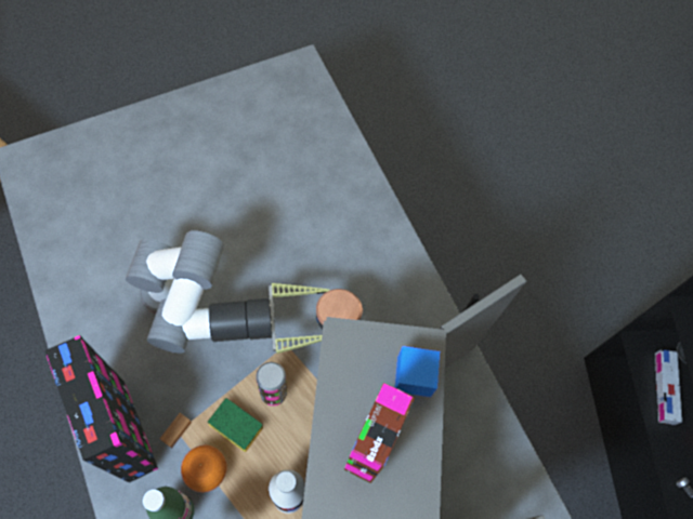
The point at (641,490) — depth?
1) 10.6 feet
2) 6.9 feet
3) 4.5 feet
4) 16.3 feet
2
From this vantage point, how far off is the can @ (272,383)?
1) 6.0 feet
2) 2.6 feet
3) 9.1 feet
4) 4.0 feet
4
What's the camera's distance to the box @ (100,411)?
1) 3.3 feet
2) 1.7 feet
1
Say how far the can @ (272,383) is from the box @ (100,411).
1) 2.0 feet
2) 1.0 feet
2
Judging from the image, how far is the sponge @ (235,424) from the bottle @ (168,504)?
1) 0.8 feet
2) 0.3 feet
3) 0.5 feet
1
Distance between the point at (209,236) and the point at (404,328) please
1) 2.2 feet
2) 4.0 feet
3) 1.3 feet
3
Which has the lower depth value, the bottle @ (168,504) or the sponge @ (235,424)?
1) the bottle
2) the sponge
1
